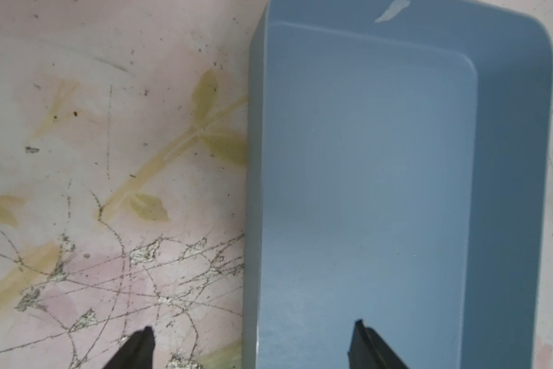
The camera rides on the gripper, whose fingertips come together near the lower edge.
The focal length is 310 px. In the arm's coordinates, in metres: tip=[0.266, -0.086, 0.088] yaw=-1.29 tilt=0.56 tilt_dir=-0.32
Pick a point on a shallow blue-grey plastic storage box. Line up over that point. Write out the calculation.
Shallow blue-grey plastic storage box: pixel (398, 110)
Where the gripper would land: (209, 275)
Gap right in the image ≈ 0.119 m
Gap up in the image ≈ 0.087 m
Image right, in the arm's axes = (cos(yaw), sin(yaw)) = (cos(-1.29), sin(-1.29)) = (0.277, -0.961)
Image up, in the arm's axes = (-sin(yaw), cos(yaw)) = (0.961, 0.277)
Move = gap right · image right + gap up · image up = 0.119 · (0.277, -0.961) + 0.087 · (0.961, 0.277) = (0.117, -0.090) m
New position = tip + move = (0.266, -0.086) + (0.117, -0.090) = (0.383, -0.176) m
Distance to move = √(0.117² + (-0.090)²) = 0.148 m
Already lined up (within 0.02 m)? 0.148 ≥ 0.02, so no
